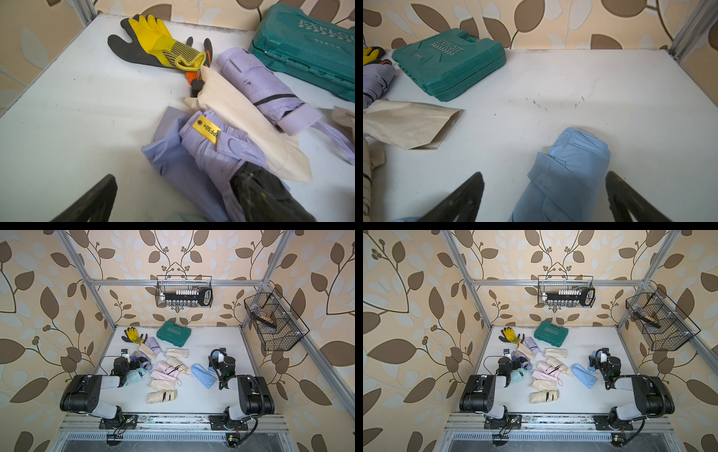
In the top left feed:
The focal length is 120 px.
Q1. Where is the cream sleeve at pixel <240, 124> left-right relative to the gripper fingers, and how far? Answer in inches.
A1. Right: 2.9 in

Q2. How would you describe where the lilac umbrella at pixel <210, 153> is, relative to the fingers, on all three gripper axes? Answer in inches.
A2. Right: 1.1 in, up: 0.4 in, forward: 0.7 in

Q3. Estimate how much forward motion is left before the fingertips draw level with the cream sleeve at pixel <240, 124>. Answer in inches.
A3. 2.3 in

